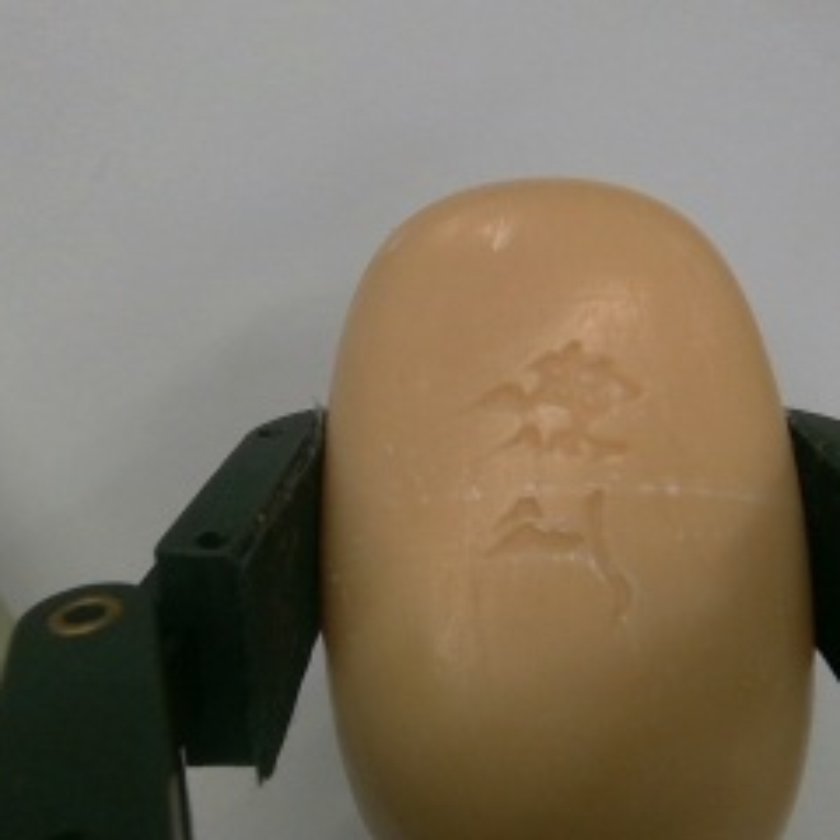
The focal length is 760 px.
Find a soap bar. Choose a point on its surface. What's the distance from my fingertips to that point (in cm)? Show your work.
Where the fingertips would meet: pixel (537, 470), depth: about 11.4 cm
Soap bar: pixel (568, 610), depth: about 7.4 cm
Forward = object depth - fingertip depth = 7.4 - 11.4 = -4.0 cm
Right of the fingertips: about 0.0 cm
Down from the fingertips: about 1.1 cm
Straight-line distance = sqrt(forward^2 + right^2 + down^2) = sqrt((-4.0)^2 + 0.0^2 + 1.1^2) = 4.1 cm
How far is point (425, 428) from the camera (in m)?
0.082
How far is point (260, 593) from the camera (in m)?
0.071
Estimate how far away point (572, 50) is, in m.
0.222
